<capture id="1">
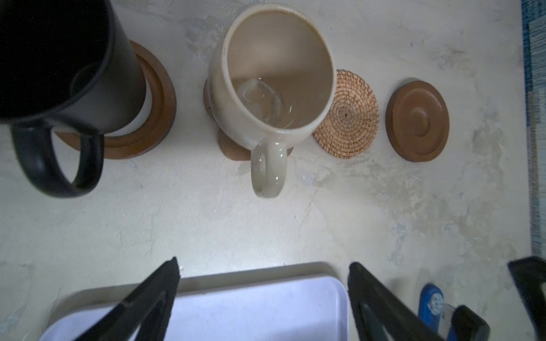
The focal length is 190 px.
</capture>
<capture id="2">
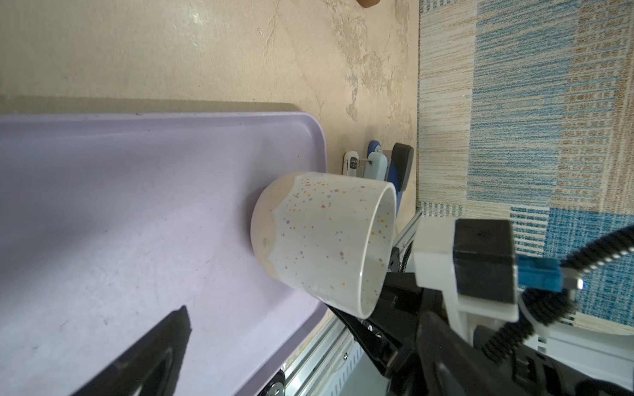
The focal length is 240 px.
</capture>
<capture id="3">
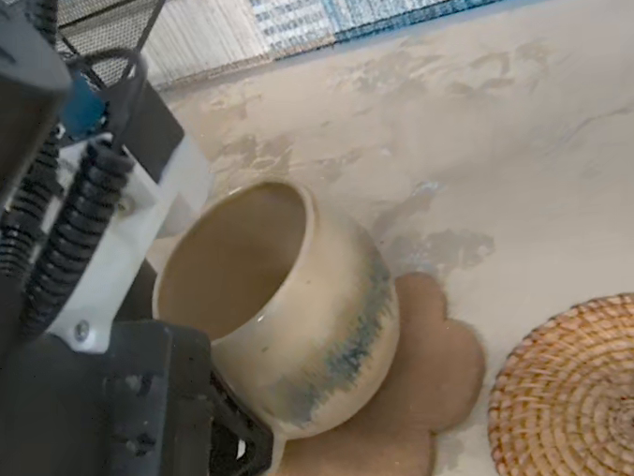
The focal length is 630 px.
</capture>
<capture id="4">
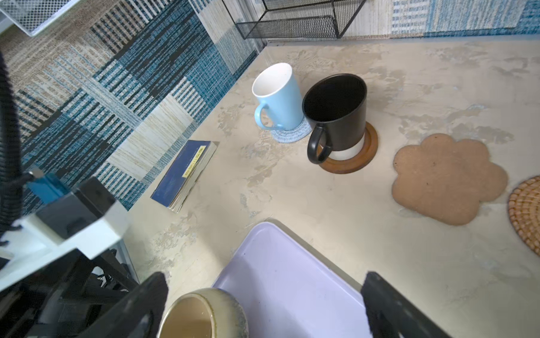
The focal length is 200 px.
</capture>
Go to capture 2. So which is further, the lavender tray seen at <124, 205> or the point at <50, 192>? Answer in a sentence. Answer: Of the lavender tray seen at <124, 205> and the point at <50, 192>, the camera is farther from the lavender tray seen at <124, 205>.
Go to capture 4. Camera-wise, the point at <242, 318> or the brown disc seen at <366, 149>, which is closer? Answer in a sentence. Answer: Depth-wise, of the point at <242, 318> and the brown disc seen at <366, 149>, the nearer is the point at <242, 318>.
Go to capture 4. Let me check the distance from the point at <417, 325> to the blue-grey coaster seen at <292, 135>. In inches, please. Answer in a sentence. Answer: A straight line from the point at <417, 325> to the blue-grey coaster seen at <292, 135> would be 15.1 inches long.
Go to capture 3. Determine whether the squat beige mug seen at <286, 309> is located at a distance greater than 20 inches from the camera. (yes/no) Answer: no
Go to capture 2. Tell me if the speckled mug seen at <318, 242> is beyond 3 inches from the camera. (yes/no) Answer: yes
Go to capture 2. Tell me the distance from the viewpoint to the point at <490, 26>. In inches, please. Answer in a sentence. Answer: Measured from the camera, the point at <490, 26> is 19.7 inches away.
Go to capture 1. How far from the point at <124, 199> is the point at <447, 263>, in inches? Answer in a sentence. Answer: From the point at <447, 263> to the point at <124, 199> it is 17.7 inches.
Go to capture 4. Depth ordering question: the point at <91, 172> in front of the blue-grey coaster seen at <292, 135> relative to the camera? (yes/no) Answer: no
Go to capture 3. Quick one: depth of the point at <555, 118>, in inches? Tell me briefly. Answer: The depth of the point at <555, 118> is 14.5 inches.
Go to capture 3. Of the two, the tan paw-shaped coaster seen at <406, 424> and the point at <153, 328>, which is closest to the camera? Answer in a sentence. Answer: Checking the tan paw-shaped coaster seen at <406, 424> against the point at <153, 328>, the one with less depth is the point at <153, 328>.
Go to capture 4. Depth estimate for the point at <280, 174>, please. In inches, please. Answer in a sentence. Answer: From the lens, the point at <280, 174> is about 15.8 inches away.
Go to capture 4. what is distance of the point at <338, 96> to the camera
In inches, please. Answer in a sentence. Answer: Seen from the camera, the point at <338, 96> lies at a depth of 12.9 inches.
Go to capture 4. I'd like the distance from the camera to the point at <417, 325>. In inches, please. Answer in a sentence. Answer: Judging by eye, the point at <417, 325> is 2.6 inches from the camera.
